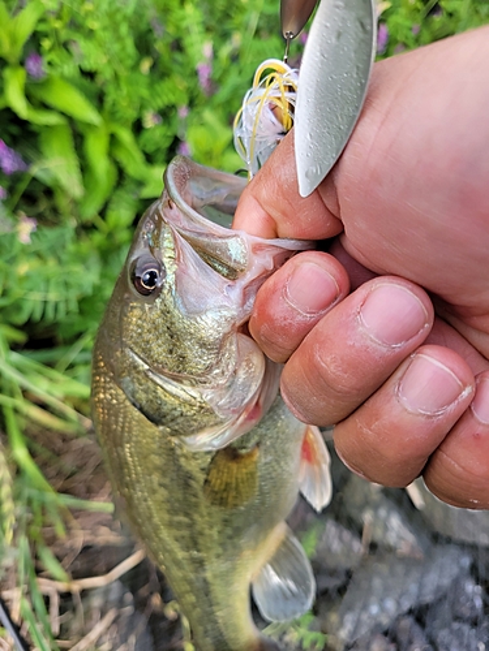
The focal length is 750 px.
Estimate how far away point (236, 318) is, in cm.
26.4
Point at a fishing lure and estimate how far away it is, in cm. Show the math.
Position in the image: (265, 113)
Endpoints: (248, 177), (283, 61)
Size in pixels = sqrt((283 - 248)^2 + (177 - 61)^2) = 121 px
Physical size ≈ 4.2 cm
Depth = focal length * physical size / size in pixels = 750 * 4.2 / 121 = 26.0 cm
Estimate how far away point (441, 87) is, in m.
0.218
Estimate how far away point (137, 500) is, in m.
0.326
